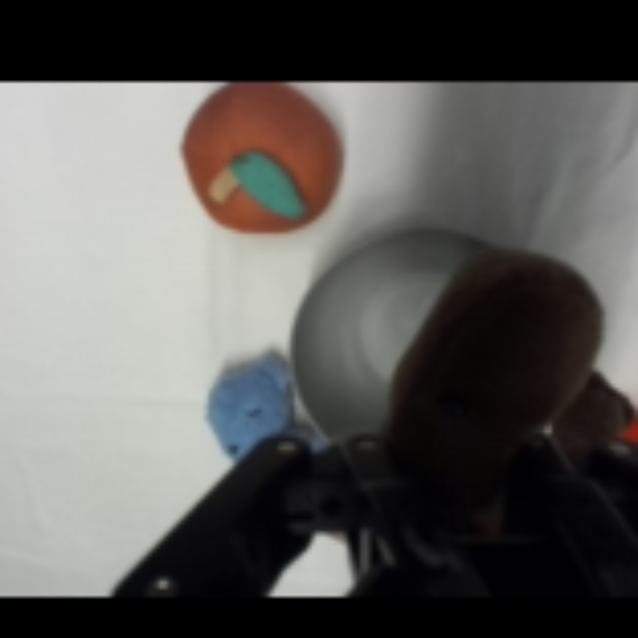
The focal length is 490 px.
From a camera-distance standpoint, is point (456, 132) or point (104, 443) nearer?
point (456, 132)

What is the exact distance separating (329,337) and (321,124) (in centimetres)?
14.1

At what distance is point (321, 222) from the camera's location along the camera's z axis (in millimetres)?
359

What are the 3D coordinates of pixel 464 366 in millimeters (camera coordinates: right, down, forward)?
(32, 10, 105)

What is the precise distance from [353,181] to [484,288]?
262 millimetres

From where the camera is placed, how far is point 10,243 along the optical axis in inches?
16.61

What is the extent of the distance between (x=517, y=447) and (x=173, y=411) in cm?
37.0

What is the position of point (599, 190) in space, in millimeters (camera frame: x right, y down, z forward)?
(180, -83, 312)

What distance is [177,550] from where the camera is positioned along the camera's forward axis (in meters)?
0.084

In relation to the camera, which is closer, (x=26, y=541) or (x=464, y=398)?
(x=464, y=398)

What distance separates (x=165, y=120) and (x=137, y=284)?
12.6 cm

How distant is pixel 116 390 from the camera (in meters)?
0.442

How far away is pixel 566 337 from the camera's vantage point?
0.099 metres

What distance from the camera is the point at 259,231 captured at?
316 millimetres

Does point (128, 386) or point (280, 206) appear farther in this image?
point (128, 386)

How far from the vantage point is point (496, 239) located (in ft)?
1.095

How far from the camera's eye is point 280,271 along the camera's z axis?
14.81 inches

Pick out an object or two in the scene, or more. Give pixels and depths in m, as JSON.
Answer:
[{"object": "grey bowl", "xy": [357, 321], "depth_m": 0.365}, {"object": "deer", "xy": [496, 370], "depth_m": 0.104}, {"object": "blue toy", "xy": [251, 402], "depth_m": 0.369}, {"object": "red-orange ball", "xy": [259, 157], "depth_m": 0.286}]
